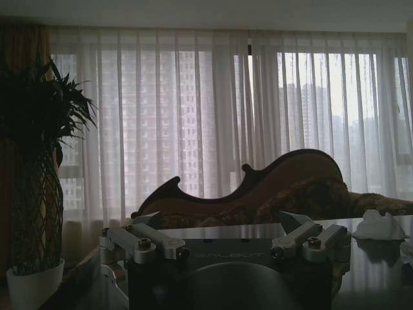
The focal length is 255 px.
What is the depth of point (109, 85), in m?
2.464
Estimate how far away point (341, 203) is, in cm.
172.0
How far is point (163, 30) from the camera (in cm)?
253.3
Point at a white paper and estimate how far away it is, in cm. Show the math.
Location: (377, 226)
Endpoints: (378, 239), (378, 212)
Size in the image = 239 - 212 = 27 px
Actual size ~ 6.0 cm
Depth = focal length * actual size / size in the image = 255 * 6.0 / 27 = 56.7 cm
